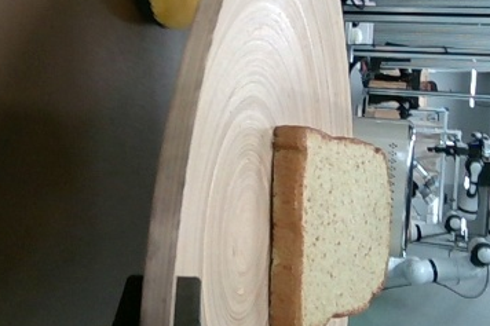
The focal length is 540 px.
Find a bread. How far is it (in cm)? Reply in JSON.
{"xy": [331, 183], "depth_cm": 28.9}
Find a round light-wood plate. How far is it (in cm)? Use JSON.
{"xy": [266, 55], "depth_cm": 23.4}
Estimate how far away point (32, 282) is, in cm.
18.8
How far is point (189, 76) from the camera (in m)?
0.129
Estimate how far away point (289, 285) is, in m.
0.260
